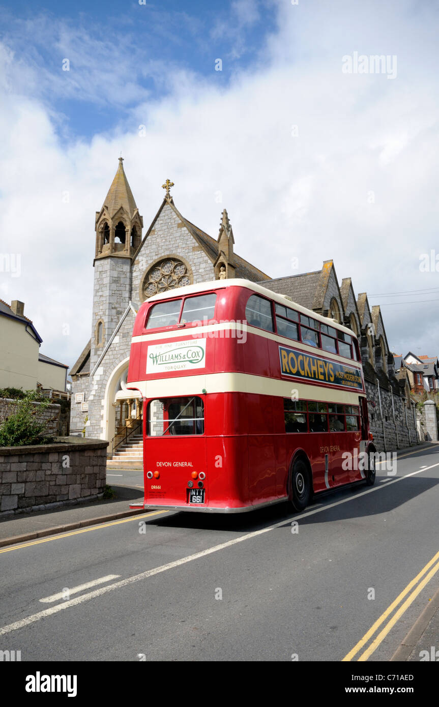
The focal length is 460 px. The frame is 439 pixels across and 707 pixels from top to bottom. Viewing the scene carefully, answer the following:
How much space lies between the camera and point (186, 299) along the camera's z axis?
9.10m

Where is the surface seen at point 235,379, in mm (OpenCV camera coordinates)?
(282, 445, 8055)

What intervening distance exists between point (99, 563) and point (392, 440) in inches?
1204

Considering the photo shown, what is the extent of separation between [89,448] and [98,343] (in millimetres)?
15026

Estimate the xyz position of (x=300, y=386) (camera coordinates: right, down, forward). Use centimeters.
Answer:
(175, 72, 1008)

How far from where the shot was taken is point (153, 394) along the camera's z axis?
895cm

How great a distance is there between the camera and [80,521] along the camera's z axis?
8938 mm

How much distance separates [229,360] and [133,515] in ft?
14.5

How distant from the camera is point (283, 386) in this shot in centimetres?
937

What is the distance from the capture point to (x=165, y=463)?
8680 mm

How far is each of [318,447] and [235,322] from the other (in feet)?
13.9

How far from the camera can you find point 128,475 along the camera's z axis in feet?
57.9

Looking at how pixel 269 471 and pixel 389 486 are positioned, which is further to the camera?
pixel 389 486

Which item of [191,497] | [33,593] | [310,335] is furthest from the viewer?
[310,335]

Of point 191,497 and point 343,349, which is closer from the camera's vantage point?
point 191,497

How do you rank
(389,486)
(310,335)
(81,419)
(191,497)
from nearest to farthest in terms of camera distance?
(191,497), (310,335), (389,486), (81,419)

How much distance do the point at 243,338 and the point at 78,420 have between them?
18958 millimetres

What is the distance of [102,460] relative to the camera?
11.7 m

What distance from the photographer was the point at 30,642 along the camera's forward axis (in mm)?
3832

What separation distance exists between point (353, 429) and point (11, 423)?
28.9 feet

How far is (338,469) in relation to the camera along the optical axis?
39.0 ft

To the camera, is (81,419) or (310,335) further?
(81,419)

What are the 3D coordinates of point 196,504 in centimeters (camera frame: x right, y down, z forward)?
(-41, 266, 820)
